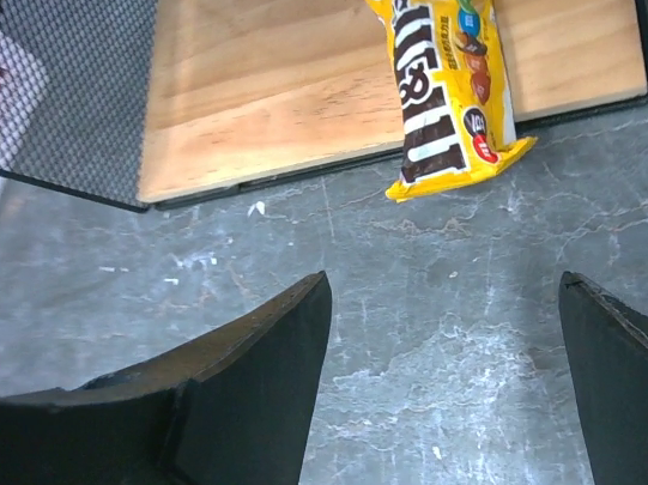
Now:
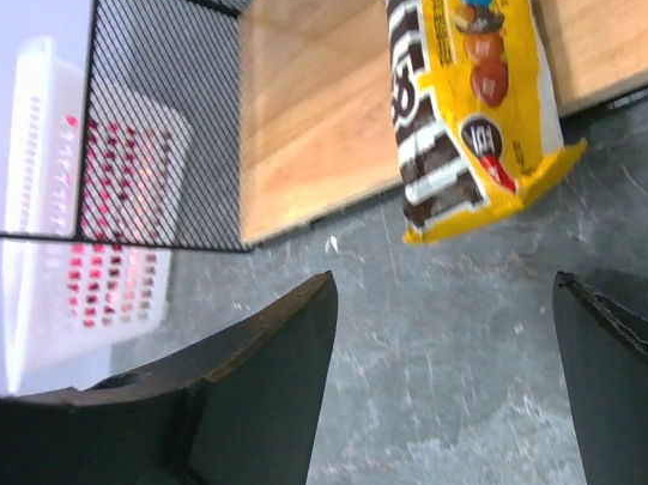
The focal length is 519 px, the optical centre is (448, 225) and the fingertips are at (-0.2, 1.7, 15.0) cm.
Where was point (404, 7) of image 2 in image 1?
[420, 22]
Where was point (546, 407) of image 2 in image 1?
[473, 331]
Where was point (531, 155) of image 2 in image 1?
[498, 142]
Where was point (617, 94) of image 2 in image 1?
[549, 114]
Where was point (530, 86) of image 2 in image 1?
[498, 97]
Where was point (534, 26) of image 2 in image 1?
[501, 58]
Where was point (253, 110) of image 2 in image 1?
[173, 74]
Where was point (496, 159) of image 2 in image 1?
[484, 138]
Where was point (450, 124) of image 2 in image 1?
[456, 109]
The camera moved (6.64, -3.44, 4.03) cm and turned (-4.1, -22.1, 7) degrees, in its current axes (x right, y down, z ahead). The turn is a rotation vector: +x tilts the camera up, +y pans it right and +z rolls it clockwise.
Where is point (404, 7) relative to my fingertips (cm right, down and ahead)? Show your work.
In image 1: (420, 22)
Lens distortion: small
Corrected for the turn = (420, 22) rotated by (4.1, 22.1, -7) degrees = (599, -41)
Shift in x = 599 - 404 = 195 px
Pixels from centre = 599 - 448 = 151 px
Depth = (focal length * move right - pixels from centre * move ahead) / shift = (519 * 6.64 - 151 * 4.03) / 195 = (3446.16 - 608.53) / 195 = 2837.63 / 195 = 14.6 cm
Right of the camera = (x - centre x) * depth / focal length = (404 - 448) * 14.6 / 519 = -1.2 cm
Down from the camera = (y - centre y) * depth / focal length = (7 - 225) * 14.6 / 519 = -6.1 cm
From the fingertips = (right, down, depth) - fingertips = (-1.2, -6.1, 14.6) - (-0.2, 1.7, 15.0) = (-1.0, -7.8, -0.4) cm
Between the fingers? no
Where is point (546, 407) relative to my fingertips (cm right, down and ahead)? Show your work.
In image 1: (473, 331)
Lens distortion: small
Corrected for the turn = (473, 331) rotated by (4.1, 22.1, -7) degrees = (699, 284)
Shift in x = 699 - 546 = 153 px
Pixels from centre = 699 - 448 = 251 px
Depth = (focal length * move right - pixels from centre * move ahead) / shift = (519 * 6.64 - 251 * 4.03) / 153 = (3446.16 - 1011.53) / 153 = 2434.63 / 153 = 15.9 cm
Right of the camera = (x - centre x) * depth / focal length = (546 - 448) * 15.9 / 519 = 3.0 cm
Down from the camera = (y - centre y) * depth / focal length = (407 - 225) * 15.9 / 519 = 5.6 cm
From the fingertips = (right, down, depth) - fingertips = (3.0, 5.6, 15.9) - (-0.2, 1.7, 15.0) = (3.2, 3.9, 0.9) cm
Between the fingers? no
